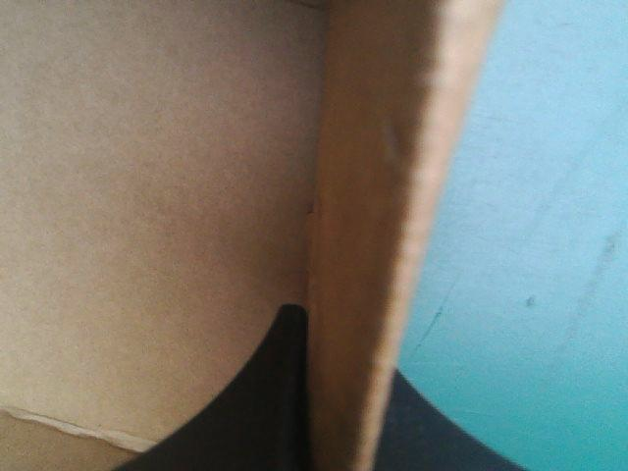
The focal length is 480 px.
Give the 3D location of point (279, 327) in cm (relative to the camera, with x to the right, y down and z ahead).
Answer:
(-0.7, 2.5, 10.4)

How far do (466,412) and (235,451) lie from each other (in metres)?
0.174

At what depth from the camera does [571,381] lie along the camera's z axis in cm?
20.6

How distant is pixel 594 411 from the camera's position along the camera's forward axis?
0.208 m

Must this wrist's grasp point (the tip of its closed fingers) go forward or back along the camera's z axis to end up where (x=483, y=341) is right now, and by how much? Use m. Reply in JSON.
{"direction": "forward", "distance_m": 0.081}

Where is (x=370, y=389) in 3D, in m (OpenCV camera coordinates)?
(0.010, 0.030, 0.082)

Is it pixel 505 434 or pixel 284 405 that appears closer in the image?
pixel 284 405

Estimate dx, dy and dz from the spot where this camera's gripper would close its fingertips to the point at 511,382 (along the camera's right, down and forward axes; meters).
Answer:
(0.083, 0.039, 0.084)

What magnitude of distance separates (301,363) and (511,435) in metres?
0.162

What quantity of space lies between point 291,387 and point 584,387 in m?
0.177

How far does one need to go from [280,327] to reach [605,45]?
6.24 inches

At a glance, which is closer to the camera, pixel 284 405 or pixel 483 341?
pixel 284 405

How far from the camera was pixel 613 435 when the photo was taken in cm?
21.0

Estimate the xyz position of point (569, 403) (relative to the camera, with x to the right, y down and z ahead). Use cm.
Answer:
(10.9, 8.1, 20.8)

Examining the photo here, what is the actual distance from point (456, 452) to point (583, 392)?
178 millimetres

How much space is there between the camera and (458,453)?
63 millimetres

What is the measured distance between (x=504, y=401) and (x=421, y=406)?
15.5 centimetres

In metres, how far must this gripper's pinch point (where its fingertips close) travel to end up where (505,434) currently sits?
0.136

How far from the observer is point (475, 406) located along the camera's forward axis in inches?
8.23

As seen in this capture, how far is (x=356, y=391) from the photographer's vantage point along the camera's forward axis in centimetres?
8.2

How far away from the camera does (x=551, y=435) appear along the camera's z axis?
0.211m

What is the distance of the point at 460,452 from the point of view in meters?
0.063

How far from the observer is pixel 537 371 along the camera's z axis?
205 millimetres
